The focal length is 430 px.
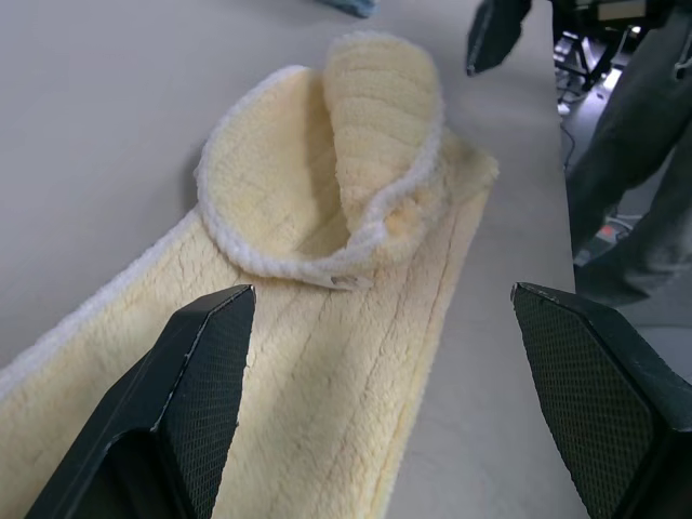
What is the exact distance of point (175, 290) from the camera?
0.15 m

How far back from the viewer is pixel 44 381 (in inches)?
5.15

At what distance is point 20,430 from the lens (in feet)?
0.40

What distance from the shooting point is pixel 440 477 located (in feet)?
0.47

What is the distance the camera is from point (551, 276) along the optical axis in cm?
22.0

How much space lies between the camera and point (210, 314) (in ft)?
0.25

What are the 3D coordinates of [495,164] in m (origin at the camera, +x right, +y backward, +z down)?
(0.097, -0.271, -0.063)

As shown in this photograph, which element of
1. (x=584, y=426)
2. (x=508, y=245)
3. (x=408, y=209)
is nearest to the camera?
(x=584, y=426)

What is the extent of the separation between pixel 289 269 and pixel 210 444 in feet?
0.31

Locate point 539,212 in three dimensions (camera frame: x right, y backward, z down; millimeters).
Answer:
(116, -253, -31)

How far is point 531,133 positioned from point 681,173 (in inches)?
28.71

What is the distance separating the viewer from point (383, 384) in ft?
0.50

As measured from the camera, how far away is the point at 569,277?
0.732 ft

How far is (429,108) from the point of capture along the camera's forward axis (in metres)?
0.18

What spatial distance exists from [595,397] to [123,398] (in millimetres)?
74

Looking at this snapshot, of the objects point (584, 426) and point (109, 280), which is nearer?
point (584, 426)

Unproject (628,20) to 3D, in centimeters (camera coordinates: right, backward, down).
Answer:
(13.0, -19.2, -11.2)

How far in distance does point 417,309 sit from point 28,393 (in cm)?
13.6

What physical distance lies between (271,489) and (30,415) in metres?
0.07

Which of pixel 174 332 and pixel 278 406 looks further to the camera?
pixel 278 406

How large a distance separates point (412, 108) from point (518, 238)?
9.8 centimetres

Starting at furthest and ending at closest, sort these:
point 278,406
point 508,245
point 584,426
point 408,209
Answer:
point 508,245, point 408,209, point 278,406, point 584,426

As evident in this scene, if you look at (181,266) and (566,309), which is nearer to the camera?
(566,309)
